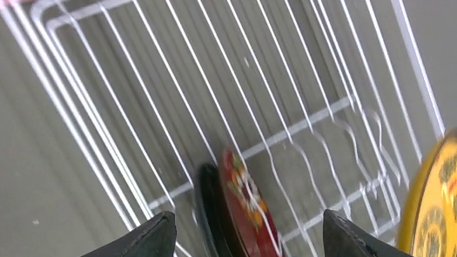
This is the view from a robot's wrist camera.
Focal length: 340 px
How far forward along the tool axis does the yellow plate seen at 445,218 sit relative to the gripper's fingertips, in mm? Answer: around 47 millimetres
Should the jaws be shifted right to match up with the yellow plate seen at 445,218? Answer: yep
